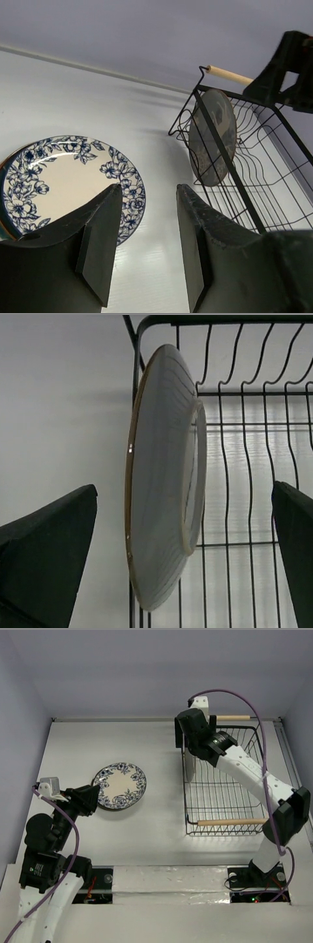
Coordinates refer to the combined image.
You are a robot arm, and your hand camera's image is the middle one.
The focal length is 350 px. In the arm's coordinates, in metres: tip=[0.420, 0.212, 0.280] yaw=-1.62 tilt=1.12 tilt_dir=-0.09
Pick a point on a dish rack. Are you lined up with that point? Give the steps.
Dish rack: at (264, 318)
Going straight down, the gripper lands at: (179, 503)
Offset right in the picture ≈ 0.068 m
Offset up in the picture ≈ 0.147 m
Picture right, in the arm's axes = (cos(yaw), sin(yaw)) = (cos(-1.62), sin(-1.62)) = (-0.049, -0.999)
Picture up, in the arm's axes = (-sin(yaw), cos(yaw)) = (0.999, -0.049)
Move = offset right * picture right + offset up * picture up = 0.068 * (-0.049, -0.999) + 0.147 * (0.999, -0.049) = (0.144, -0.075) m
Target = tip + move = (0.420, 0.212) + (0.144, -0.075) = (0.564, 0.137) m
Distance to move = sqrt(0.144^2 + (-0.075)^2) = 0.162 m
Lined up (within 0.02 m)? 0.162 >= 0.02, so no
